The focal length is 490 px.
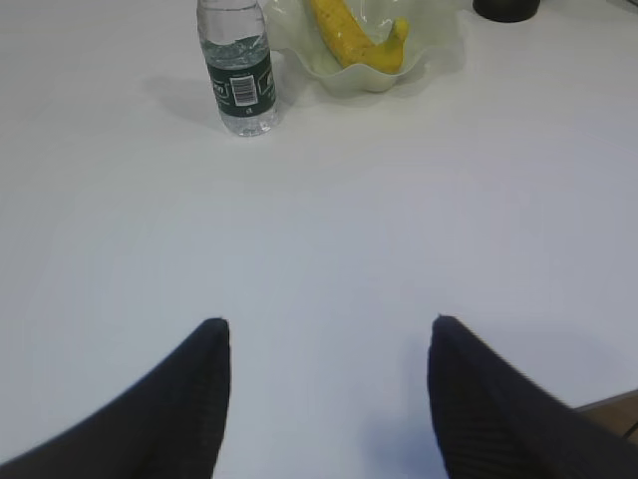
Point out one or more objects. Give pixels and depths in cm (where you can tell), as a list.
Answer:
- yellow banana (349,34): 52.9 cm
- pale green wavy plate (439,45): 52.3 cm
- water bottle (237,65)

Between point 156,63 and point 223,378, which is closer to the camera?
point 223,378

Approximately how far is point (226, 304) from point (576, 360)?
24.5cm

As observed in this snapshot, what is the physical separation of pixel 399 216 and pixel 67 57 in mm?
452

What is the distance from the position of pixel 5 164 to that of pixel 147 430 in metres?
0.503

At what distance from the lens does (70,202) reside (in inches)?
17.52

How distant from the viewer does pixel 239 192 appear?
44.1 cm

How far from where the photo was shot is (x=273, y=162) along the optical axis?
462mm

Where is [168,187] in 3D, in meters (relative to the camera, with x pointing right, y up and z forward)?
(-0.138, 0.033, 0.449)

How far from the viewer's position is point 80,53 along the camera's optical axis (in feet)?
1.953

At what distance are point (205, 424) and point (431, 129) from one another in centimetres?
42.3

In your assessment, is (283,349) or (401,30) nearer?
(283,349)

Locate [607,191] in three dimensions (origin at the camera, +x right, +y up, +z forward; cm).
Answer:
(24.2, 2.7, 41.6)

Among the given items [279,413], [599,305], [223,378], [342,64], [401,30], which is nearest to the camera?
[223,378]

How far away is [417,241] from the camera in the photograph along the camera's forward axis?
0.395 m

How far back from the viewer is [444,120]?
0.485 m

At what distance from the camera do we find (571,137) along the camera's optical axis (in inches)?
18.04

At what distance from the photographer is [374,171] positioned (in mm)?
447
